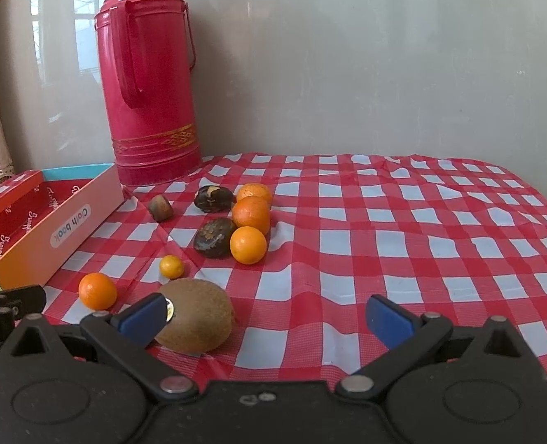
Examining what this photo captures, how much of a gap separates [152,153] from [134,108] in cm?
7.3

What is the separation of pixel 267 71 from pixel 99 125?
37.6 cm

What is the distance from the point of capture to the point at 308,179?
0.42 m

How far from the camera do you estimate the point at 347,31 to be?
0.43 metres

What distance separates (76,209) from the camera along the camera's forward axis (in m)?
0.29

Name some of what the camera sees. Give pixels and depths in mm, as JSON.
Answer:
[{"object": "red thermos", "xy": [150, 81], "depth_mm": 370}, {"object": "kumquat", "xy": [171, 267], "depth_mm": 247}, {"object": "kiwi", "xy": [197, 315], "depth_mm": 171}]

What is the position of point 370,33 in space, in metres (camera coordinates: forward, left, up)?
(0.423, -0.163, 0.313)

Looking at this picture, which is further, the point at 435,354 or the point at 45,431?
the point at 435,354

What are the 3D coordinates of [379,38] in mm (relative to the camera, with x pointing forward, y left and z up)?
(425, -178, 306)

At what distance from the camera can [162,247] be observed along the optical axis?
0.972 ft

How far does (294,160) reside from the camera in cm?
49.3

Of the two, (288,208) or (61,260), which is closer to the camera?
(61,260)

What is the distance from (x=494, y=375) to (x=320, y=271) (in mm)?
202

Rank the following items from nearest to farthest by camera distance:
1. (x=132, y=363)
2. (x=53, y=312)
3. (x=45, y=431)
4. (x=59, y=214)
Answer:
(x=45, y=431) → (x=132, y=363) → (x=53, y=312) → (x=59, y=214)

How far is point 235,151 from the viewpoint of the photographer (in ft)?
1.82

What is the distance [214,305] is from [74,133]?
63.2 centimetres

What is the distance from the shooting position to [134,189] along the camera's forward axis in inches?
16.93

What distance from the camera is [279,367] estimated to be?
175mm
